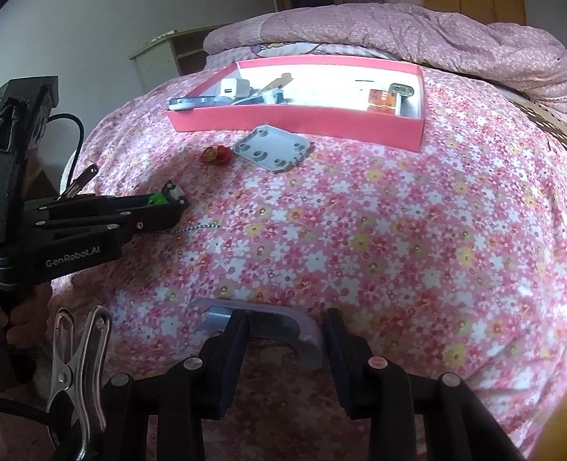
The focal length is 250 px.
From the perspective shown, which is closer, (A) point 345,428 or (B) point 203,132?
(A) point 345,428

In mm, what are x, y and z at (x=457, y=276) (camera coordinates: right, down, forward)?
(101, 25, 118)

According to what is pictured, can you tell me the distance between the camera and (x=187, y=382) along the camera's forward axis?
2.45 inches

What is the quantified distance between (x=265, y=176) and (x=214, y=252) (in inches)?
2.94

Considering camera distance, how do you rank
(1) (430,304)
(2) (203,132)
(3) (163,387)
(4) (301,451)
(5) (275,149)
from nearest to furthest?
1. (3) (163,387)
2. (4) (301,451)
3. (1) (430,304)
4. (5) (275,149)
5. (2) (203,132)

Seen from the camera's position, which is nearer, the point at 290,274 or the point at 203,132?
the point at 290,274

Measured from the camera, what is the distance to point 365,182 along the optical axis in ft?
0.568

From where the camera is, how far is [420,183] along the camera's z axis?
162 mm

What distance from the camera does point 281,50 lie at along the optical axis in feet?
2.373

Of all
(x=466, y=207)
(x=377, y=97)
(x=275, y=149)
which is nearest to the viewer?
(x=466, y=207)

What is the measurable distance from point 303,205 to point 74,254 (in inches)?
5.71

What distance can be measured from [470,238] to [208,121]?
269mm

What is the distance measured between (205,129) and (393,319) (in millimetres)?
267

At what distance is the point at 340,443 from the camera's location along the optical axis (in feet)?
0.255

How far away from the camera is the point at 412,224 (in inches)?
5.73

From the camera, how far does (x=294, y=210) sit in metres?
0.171

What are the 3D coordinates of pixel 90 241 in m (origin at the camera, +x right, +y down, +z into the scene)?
(-0.100, 0.003, 0.102)

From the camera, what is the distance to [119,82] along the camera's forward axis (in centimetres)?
115.6

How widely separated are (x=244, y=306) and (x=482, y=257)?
0.147m

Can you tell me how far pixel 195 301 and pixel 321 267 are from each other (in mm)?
78

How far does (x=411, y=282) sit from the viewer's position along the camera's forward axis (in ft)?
0.406

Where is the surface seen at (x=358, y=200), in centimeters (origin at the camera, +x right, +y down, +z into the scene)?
(5.1, -2.1, 16.3)

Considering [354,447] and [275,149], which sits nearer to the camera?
[354,447]
